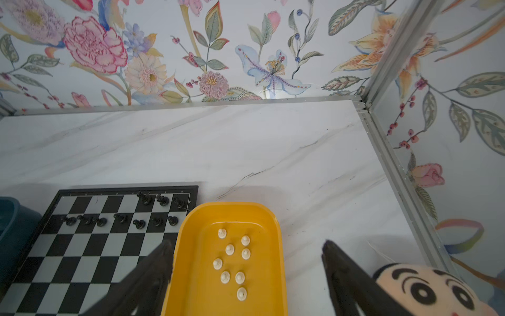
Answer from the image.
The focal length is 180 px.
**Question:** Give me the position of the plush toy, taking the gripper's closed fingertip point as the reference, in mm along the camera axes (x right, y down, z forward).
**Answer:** (211, 102, 107)

